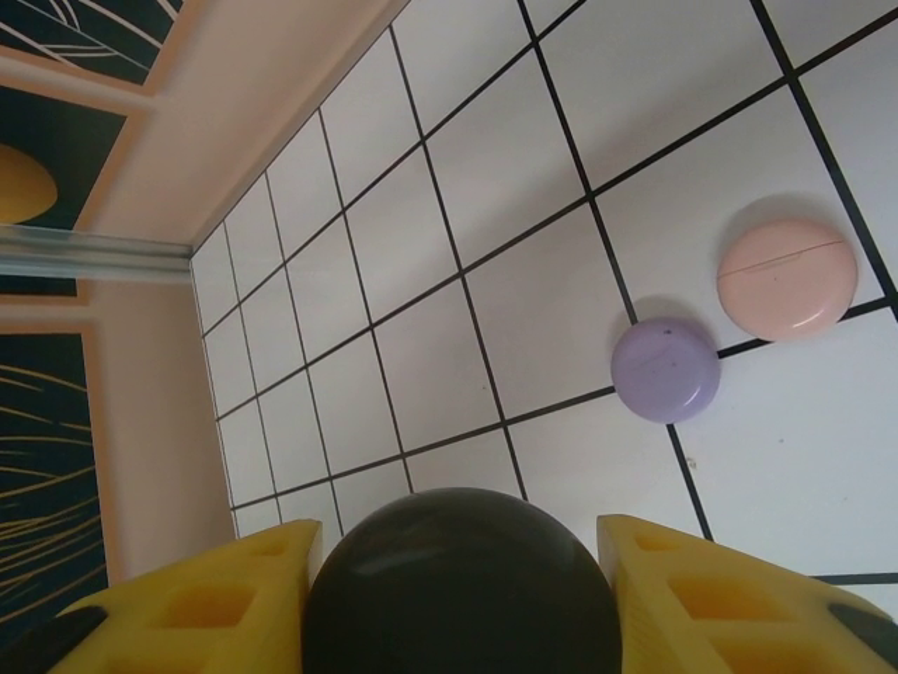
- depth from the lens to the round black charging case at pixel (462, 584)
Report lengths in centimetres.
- About 7.5 cm from the camera.
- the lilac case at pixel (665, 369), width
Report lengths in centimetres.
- Close to 4.8 cm.
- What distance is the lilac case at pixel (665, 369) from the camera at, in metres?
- Somewhere near 0.249 m.
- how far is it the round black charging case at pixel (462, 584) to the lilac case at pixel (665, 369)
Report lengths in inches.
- About 7.8 in apart.
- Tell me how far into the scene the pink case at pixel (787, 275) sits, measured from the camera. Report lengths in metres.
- 0.215 m or so.
